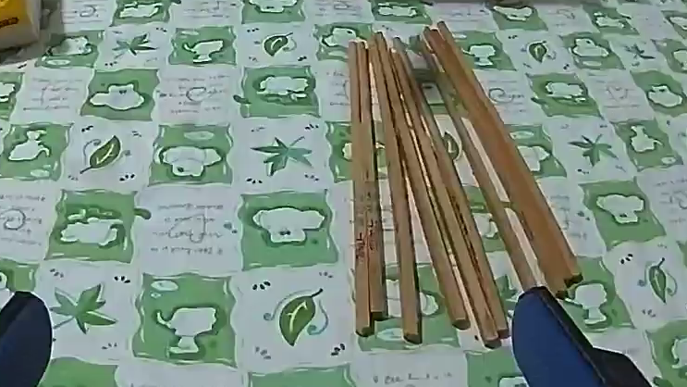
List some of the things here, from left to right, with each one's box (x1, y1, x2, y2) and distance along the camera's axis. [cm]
1. wooden chopstick: [346, 44, 374, 336], 34.1 cm
2. wooden chopstick: [369, 46, 422, 343], 29.1 cm
3. wooden chopstick: [370, 33, 469, 329], 35.1 cm
4. wooden chopstick: [393, 41, 499, 345], 26.4 cm
5. wooden chopstick: [423, 24, 580, 294], 24.9 cm
6. wooden chopstick: [427, 50, 539, 291], 25.1 cm

